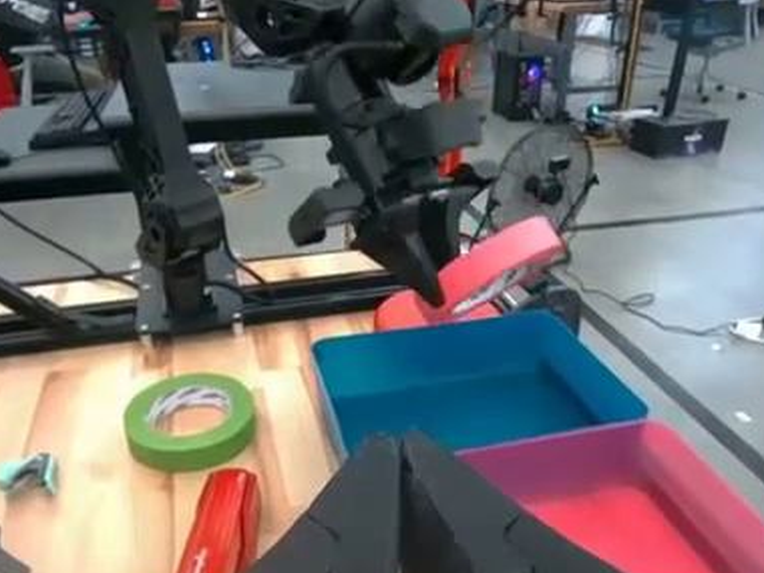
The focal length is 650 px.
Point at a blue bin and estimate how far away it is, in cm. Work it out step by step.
Position in the image: (495, 380)
Edge pixels: (326, 403), (603, 366)
Size in the image = √((603 - 326)² + (403 - 366)²) = 279 px
Actual size ≈ 26.4 cm
Distance from the camera = focal length × actual size / size in the image = 650 × 26.4 / 279 = 61.5 cm
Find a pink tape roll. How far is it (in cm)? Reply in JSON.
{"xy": [513, 254], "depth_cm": 45.6}
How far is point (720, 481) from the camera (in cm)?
46.3
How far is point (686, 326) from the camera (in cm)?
235.4
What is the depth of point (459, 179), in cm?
50.9
